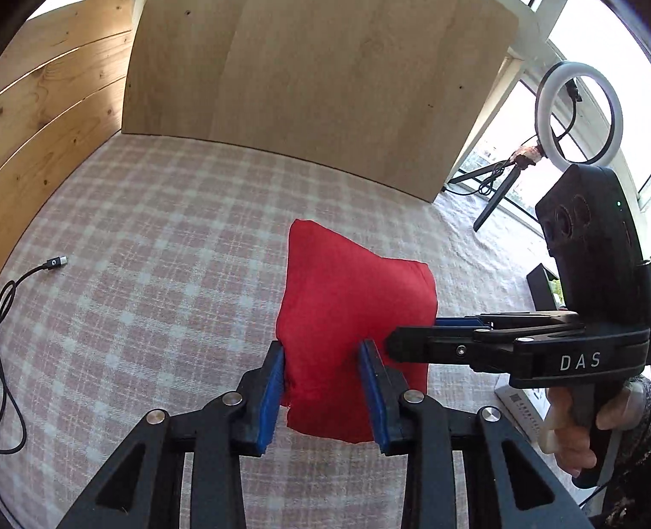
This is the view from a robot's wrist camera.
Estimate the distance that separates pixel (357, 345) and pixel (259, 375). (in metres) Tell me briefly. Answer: roughly 0.052 m
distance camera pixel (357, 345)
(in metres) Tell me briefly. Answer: Roughly 0.121 m from the viewpoint.
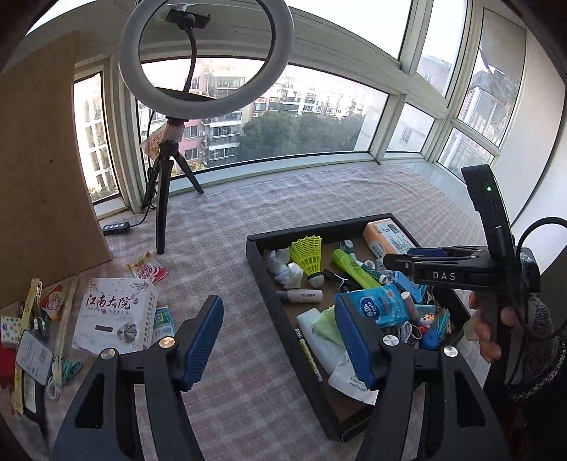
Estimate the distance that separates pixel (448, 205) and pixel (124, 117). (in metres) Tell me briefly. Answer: roughly 1.105 m
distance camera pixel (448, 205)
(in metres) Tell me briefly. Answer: Roughly 0.728 m from the viewpoint.
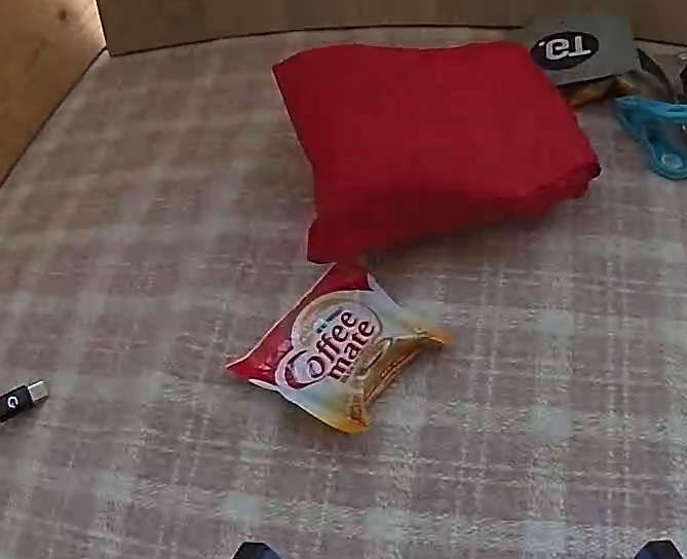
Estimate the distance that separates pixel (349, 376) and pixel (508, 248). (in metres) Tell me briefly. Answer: roughly 0.082 m
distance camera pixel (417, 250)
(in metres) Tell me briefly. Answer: Roughly 0.243 m from the viewpoint.
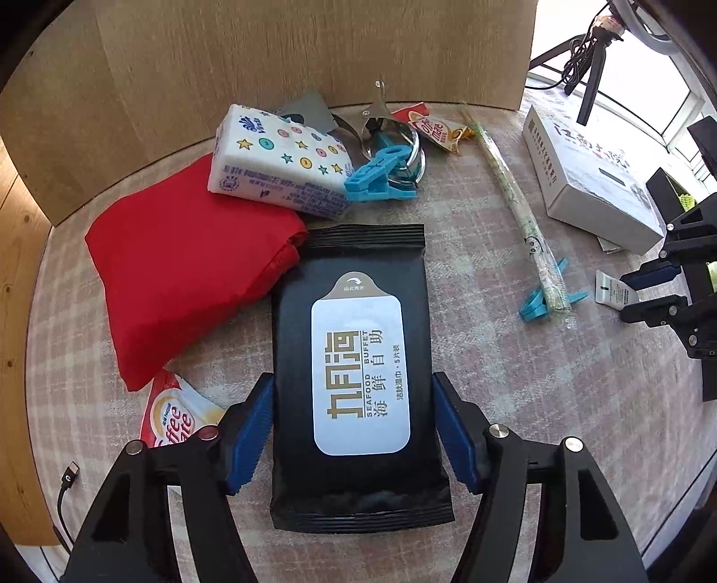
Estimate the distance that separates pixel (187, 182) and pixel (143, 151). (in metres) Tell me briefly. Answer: roughly 0.134 m
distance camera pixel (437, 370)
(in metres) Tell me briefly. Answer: Roughly 0.123 m from the viewpoint.
